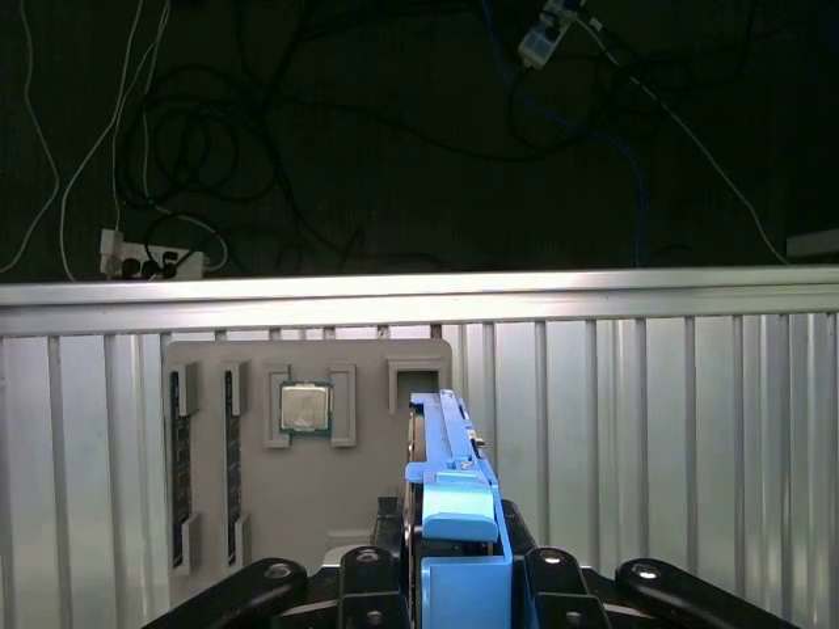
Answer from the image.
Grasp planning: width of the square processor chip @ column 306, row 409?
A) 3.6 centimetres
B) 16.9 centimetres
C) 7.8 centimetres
A
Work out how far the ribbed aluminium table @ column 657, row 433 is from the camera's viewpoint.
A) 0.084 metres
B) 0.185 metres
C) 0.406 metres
C
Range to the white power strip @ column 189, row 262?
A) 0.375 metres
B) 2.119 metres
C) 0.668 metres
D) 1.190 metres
D
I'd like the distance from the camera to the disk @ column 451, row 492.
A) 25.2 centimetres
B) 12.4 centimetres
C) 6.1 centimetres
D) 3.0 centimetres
B
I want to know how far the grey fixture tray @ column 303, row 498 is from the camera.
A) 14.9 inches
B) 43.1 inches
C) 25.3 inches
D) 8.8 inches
A
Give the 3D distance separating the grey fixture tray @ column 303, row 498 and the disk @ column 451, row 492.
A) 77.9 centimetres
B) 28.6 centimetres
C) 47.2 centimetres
B
